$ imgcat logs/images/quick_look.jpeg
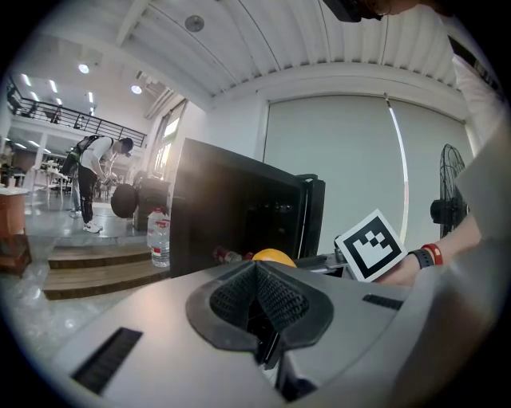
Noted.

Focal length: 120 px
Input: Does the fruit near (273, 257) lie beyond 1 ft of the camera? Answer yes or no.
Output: no
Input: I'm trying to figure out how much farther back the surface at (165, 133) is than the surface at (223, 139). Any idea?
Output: 7.7 ft
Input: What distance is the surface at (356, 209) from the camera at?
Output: 3.7 ft
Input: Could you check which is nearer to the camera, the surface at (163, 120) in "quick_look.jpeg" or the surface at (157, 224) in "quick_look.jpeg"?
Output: the surface at (157, 224) in "quick_look.jpeg"
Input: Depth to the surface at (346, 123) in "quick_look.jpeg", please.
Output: 3.9 ft
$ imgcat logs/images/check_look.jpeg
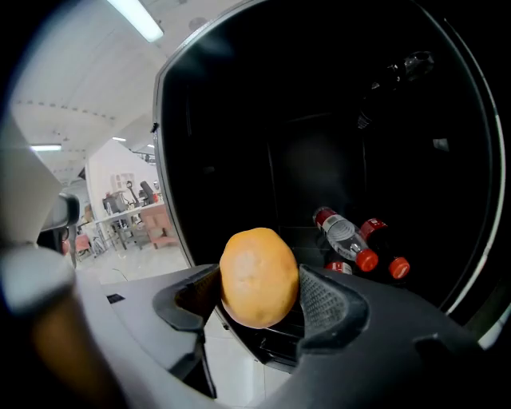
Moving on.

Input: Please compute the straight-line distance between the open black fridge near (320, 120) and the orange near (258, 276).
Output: 1.3 ft
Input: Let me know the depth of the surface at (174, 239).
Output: 6.0 ft
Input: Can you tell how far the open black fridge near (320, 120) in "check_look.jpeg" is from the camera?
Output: 0.9 ft
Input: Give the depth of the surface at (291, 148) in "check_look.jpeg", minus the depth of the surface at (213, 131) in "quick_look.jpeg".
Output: -5.3 ft
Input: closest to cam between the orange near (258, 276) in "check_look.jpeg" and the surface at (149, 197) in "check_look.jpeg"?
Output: the orange near (258, 276) in "check_look.jpeg"
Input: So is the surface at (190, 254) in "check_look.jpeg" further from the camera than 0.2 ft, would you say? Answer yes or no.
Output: yes
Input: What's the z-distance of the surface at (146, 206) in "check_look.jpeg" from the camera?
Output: 5.3 ft
